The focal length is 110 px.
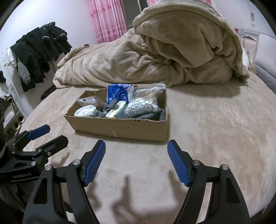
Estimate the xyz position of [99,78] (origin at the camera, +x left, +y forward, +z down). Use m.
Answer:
(0.176, 0.462, -0.162)

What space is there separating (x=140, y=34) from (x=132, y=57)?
0.436 feet

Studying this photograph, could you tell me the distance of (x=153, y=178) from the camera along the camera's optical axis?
6.36 inches

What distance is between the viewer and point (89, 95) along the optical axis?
12.72 inches

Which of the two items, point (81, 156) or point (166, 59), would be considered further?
point (166, 59)

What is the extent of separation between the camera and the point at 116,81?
1.417 ft

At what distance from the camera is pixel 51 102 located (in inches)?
19.75

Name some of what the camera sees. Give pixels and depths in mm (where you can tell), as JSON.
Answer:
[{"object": "shallow cardboard box", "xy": [121, 127], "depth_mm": 207}, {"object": "heaped beige duvet", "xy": [164, 57]}, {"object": "blue packet", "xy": [119, 94], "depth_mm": 271}, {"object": "small carton", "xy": [117, 108], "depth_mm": 247}]

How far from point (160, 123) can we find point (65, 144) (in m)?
0.158

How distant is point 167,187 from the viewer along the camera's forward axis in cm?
14.3

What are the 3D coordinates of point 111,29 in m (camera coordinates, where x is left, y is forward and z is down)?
(0.641, 2.069, -2.155)

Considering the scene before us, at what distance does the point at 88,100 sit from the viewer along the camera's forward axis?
261 millimetres

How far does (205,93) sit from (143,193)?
36.8 cm

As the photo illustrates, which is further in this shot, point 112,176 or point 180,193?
point 112,176

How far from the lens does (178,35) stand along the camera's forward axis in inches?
8.93

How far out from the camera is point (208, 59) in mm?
275

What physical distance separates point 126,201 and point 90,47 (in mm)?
998

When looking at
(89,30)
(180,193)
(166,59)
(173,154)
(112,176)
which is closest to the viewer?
(173,154)
